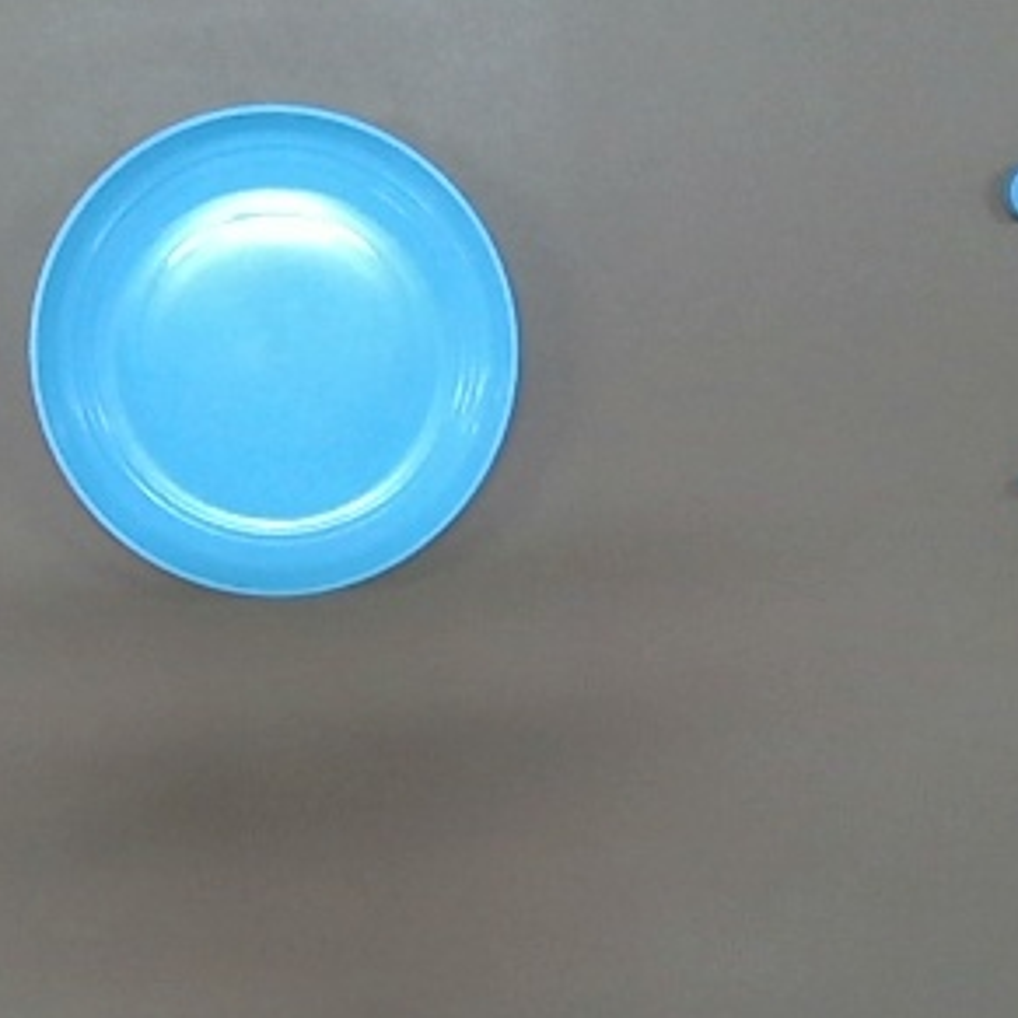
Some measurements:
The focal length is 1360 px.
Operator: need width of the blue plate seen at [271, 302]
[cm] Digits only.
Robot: 19.7
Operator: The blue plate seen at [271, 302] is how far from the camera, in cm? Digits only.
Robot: 56.2
